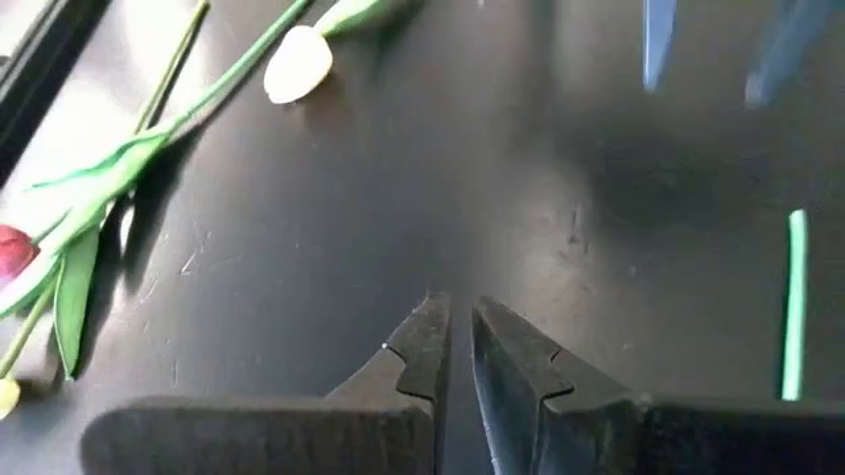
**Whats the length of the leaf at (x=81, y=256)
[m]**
About 0.069 meters

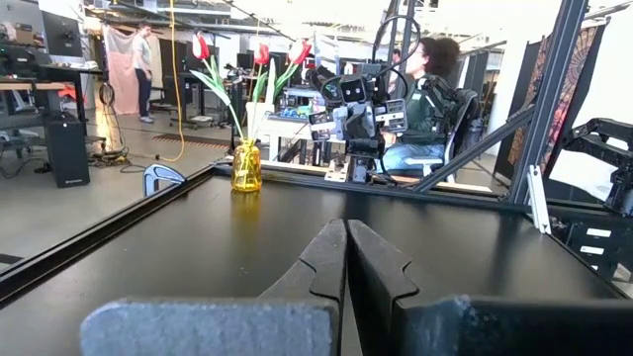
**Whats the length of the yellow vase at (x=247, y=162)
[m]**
About 0.110 meters

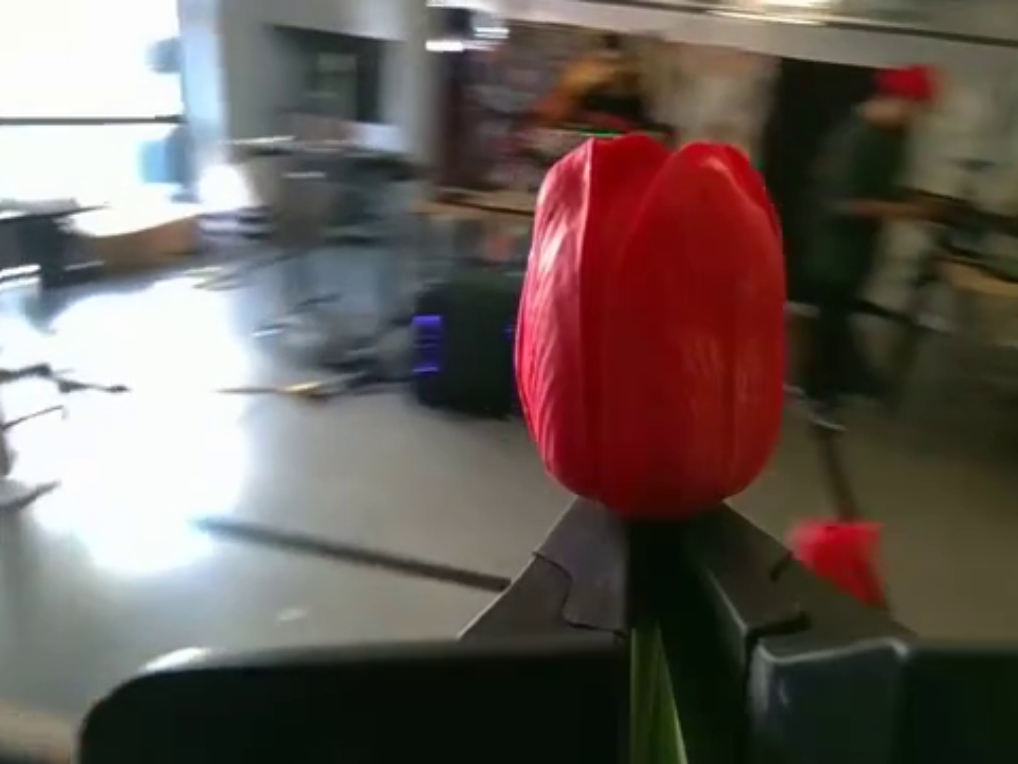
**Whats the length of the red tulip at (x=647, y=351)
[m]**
About 0.046 meters

